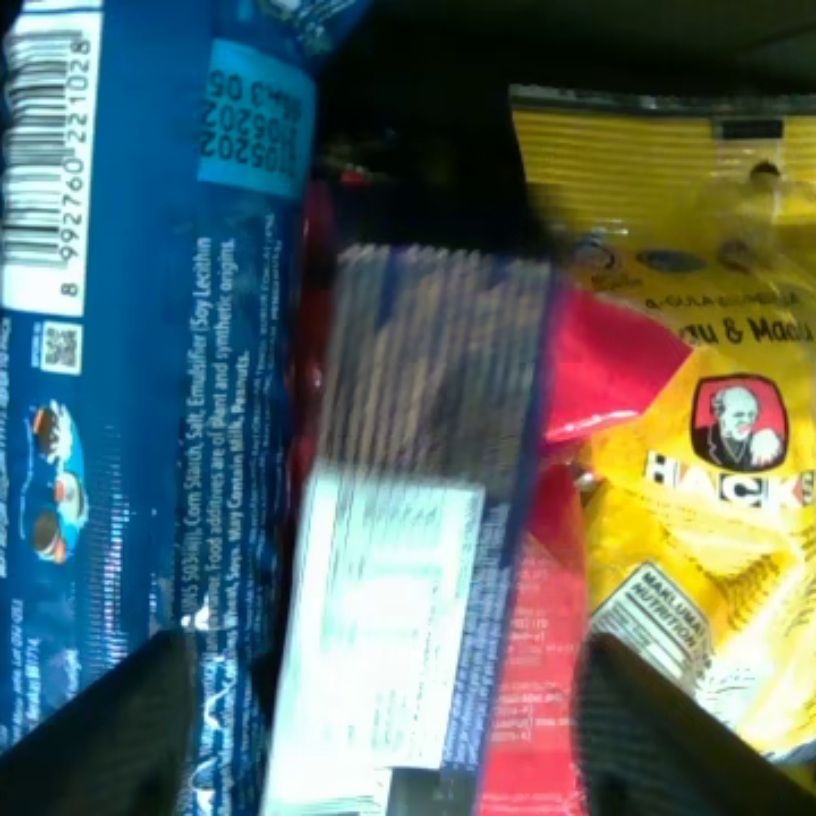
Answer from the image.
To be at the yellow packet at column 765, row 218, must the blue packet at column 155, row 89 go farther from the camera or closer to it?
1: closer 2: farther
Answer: 2
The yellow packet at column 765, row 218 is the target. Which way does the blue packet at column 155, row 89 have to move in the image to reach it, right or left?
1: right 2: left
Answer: 1
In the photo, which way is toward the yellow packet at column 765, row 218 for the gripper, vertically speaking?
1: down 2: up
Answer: 2
